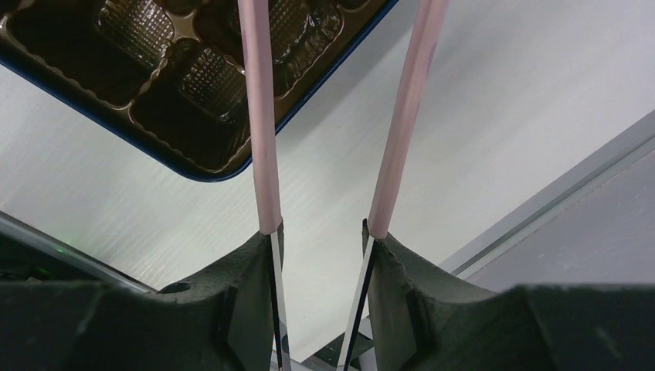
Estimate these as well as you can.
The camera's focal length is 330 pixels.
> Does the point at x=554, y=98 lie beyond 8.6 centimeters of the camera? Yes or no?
yes
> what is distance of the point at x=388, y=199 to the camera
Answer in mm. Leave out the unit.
110
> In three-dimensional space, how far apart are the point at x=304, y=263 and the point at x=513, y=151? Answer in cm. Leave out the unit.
16
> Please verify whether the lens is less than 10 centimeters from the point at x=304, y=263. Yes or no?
no
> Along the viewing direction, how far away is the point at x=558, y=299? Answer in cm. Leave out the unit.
3
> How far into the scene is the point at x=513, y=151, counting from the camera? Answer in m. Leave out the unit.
0.22
